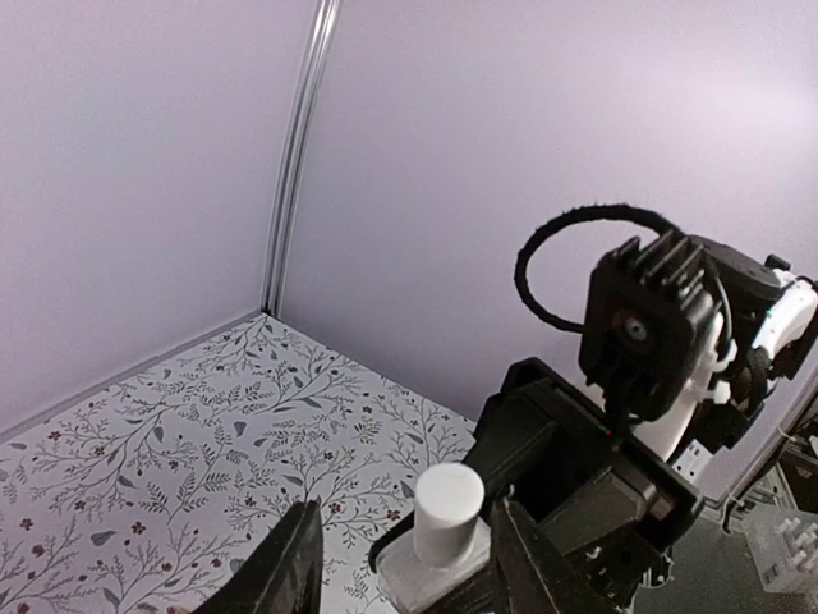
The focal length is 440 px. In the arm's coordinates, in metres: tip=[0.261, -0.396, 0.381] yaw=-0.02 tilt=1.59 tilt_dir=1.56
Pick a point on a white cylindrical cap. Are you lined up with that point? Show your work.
White cylindrical cap: pixel (450, 491)
Spot straight below the gripper: (406, 521)
Error right in the picture ~ 0.007 m
Error up in the picture ~ 0.001 m
Picture right, in the arm's axes = (cos(yaw), sin(yaw)) = (cos(-0.02), sin(-0.02)) = (1.000, -0.020)
Picture up, in the arm's axes = (-sin(yaw), cos(yaw)) = (0.020, 1.000)
Move = error right * picture right + error up * picture up = 0.007 * (1.000, -0.020) + 0.001 * (0.020, 1.000) = (0.007, 0.001) m
Target = tip + move = (0.261, -0.396) + (0.007, 0.001) = (0.268, -0.395) m
Length of the move = sqrt(0.007**2 + 0.001**2) = 0.007 m
Lined up (within 0.02 m)? 0.007 < 0.02, so yes
